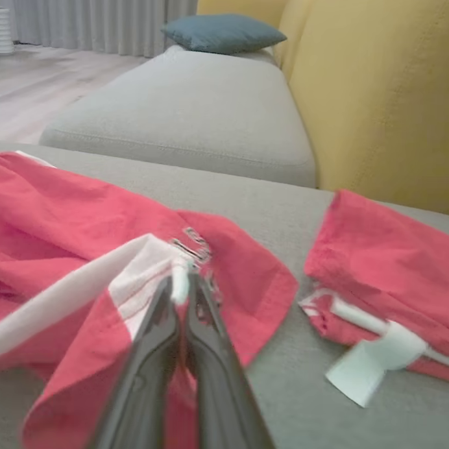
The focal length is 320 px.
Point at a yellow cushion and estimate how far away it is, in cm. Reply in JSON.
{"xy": [441, 86], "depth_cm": 40.5}
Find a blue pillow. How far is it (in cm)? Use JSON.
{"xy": [205, 33], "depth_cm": 142.1}
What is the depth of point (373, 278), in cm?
21.8
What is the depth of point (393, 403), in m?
0.184
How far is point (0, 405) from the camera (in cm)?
17.1
